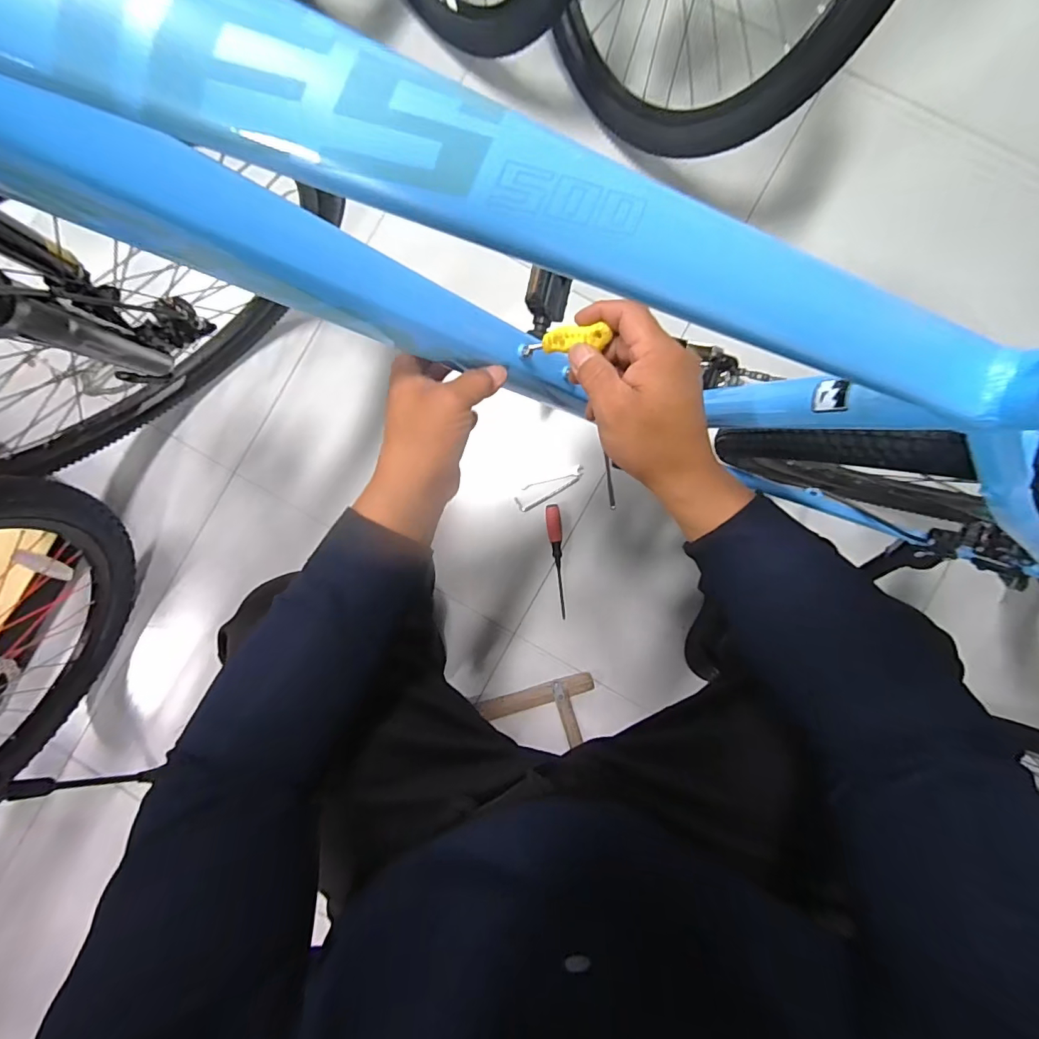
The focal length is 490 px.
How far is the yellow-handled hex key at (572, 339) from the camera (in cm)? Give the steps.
Edge pixels: (524, 346), (611, 341)
Physical size ≈ 6.6 cm
Size in pixels = sqrt((611 - 524)^2 + (346 - 341)^2) = 87 px
Depth = focal length * physical size / size in pixels = 490 * 6.6 / 87 = 37.2 cm
